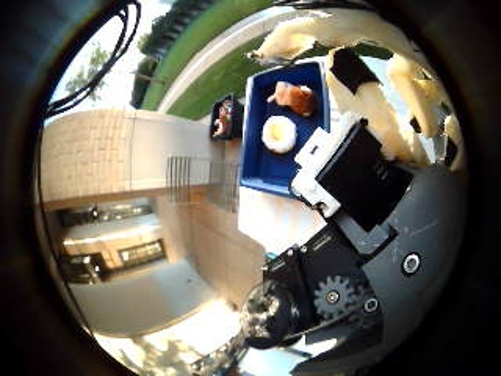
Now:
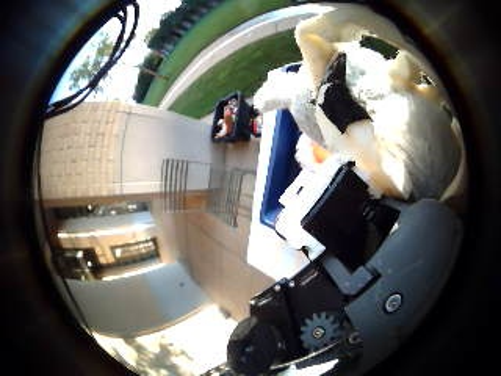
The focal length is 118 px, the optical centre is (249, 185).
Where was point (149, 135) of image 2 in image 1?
[154, 137]
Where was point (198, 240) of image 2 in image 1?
[202, 235]
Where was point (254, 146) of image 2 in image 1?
hidden
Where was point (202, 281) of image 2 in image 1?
[209, 275]
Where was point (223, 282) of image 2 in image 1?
[228, 274]
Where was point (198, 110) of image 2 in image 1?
[196, 112]
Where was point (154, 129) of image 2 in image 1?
[157, 131]
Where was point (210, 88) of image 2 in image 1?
[206, 90]
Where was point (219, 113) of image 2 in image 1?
[216, 114]
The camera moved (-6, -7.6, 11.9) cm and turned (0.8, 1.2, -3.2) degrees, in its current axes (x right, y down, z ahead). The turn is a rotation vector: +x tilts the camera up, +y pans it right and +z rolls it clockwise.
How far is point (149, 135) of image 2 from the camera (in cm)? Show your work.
In image 1: (154, 137)
Lens distortion: too large to triangulate
Estimated depth ≈ 81.5 cm
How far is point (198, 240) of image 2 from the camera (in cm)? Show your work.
In image 1: (202, 235)
Lens distortion: too large to triangulate
Estimated depth ≈ 213.8 cm
